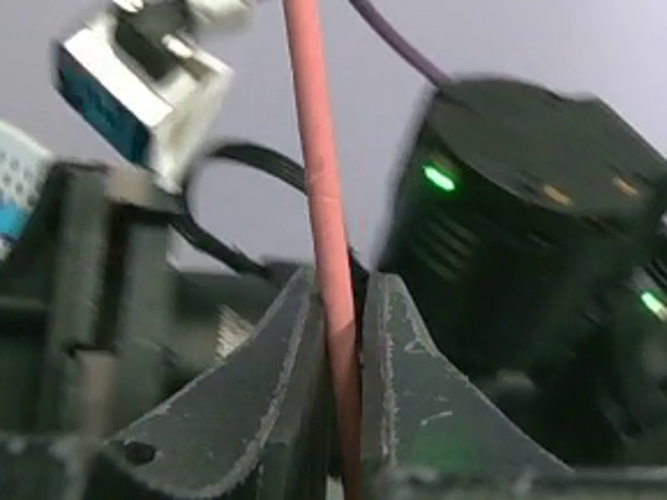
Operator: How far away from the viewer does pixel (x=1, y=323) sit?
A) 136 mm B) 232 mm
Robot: B
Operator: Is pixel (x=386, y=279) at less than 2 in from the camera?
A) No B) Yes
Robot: A
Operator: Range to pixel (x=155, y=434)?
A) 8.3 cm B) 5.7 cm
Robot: A
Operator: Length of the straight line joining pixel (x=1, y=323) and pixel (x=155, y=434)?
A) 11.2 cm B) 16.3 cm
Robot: B
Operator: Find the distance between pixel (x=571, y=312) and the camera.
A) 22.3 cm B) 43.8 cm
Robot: A
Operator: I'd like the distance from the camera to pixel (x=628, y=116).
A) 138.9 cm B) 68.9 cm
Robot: B
